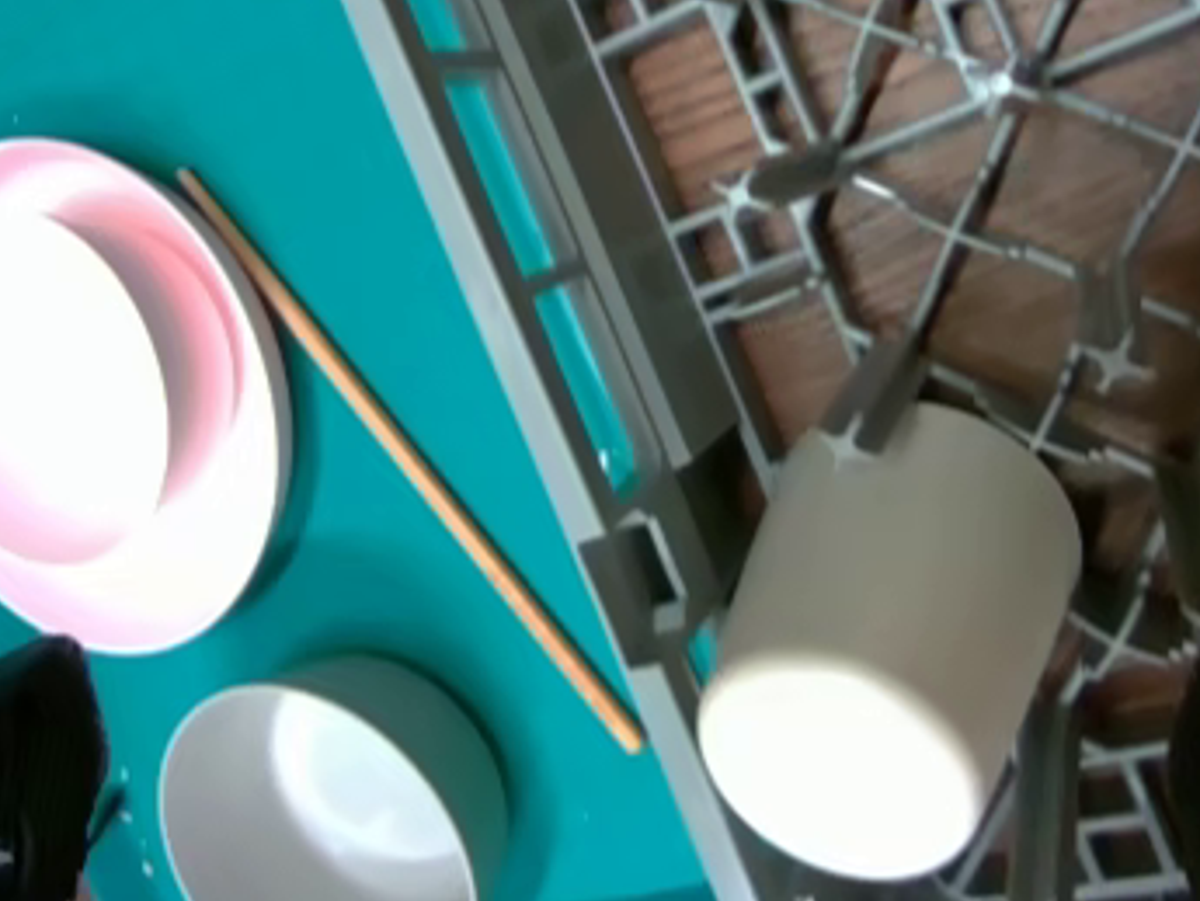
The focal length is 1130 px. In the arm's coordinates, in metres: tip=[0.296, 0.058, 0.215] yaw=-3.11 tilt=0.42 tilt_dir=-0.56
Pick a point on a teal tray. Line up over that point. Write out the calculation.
Teal tray: at (95, 12)
Going straight down, the gripper lands at: (922, 275)
Gap right in the picture ≈ -0.282 m
Gap up in the picture ≈ 0.069 m
Picture right, in the arm's axes = (cos(yaw), sin(yaw)) = (cos(-3.11), sin(-3.11)) = (-1.000, -0.032)
Picture up, in the arm's axes = (-sin(yaw), cos(yaw)) = (0.032, -1.000)
Move = gap right × picture right + gap up × picture up = -0.282 × (-1.000, -0.032) + 0.069 × (0.032, -1.000) = (0.284, -0.060) m
Target = tip + move = (0.296, 0.058) + (0.284, -0.060) = (0.580, -0.002) m
Length of the move = √(0.284² + (-0.060)²) = 0.290 m
Already lined up (within 0.02 m)? 0.290 ≥ 0.02, so no
